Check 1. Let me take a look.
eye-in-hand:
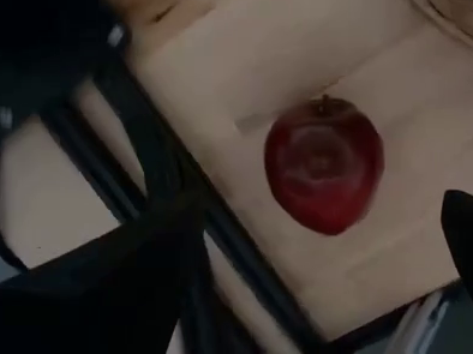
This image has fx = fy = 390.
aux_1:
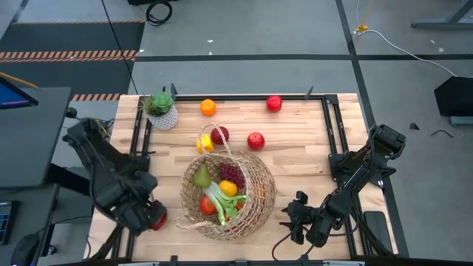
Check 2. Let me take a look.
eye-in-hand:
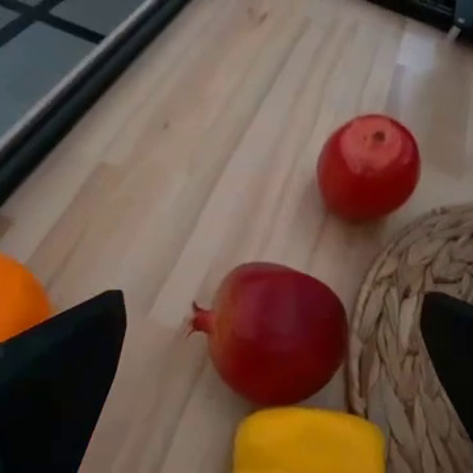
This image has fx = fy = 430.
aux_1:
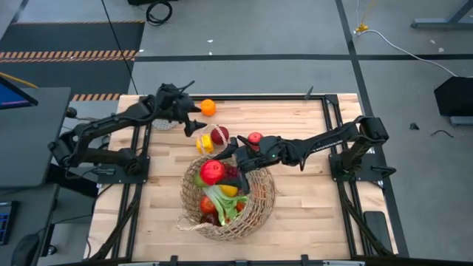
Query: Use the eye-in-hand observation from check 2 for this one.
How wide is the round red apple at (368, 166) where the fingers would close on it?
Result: My estimate is 3.0in.
